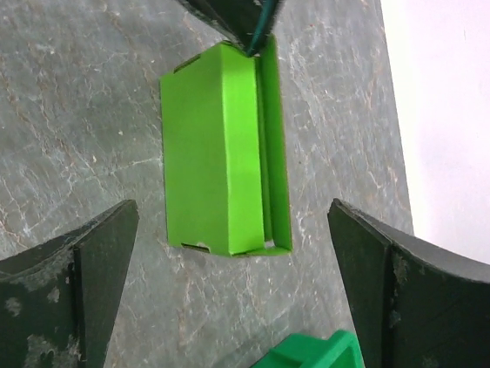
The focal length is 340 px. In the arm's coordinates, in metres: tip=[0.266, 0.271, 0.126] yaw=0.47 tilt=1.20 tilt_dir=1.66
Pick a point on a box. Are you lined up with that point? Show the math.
Box: pixel (222, 111)
Where the gripper would land if it went straight down: (119, 213)
Error right in the image ≈ 0.024 m
Error up in the image ≈ 0.058 m
Image right, in the arm's axes = (cos(yaw), sin(yaw)) = (cos(0.47), sin(0.47)) = (0.892, 0.453)
Image up, in the arm's axes = (-sin(yaw), cos(yaw)) = (-0.453, 0.892)
Move = error right · image right + error up · image up = 0.024 · (0.892, 0.453) + 0.058 · (-0.453, 0.892) = (-0.005, 0.063) m
Goal = tip + move = (0.266, 0.271) + (-0.005, 0.063) = (0.261, 0.334) m
Length of the move = √((-0.005)² + 0.063²) = 0.063 m
Lined up (within 0.02 m)? 0.063 ≥ 0.02, so no
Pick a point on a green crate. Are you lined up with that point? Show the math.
Green crate: pixel (301, 355)
Where the gripper would land if it went straight down: (119, 213)
Error right in the image ≈ 0.146 m
Error up in the image ≈ -0.117 m
Image right, in the arm's axes = (cos(yaw), sin(yaw)) = (cos(0.47), sin(0.47)) = (0.892, 0.453)
Image up, in the arm's axes = (-sin(yaw), cos(yaw)) = (-0.453, 0.892)
Move = error right · image right + error up · image up = 0.146 · (0.892, 0.453) + (-0.117) · (-0.453, 0.892) = (0.183, -0.038) m
Goal = tip + move = (0.266, 0.271) + (0.183, -0.038) = (0.449, 0.233) m
Length of the move = √(0.183² + (-0.038)²) = 0.187 m
Lined up (within 0.02 m)? 0.187 ≥ 0.02, so no
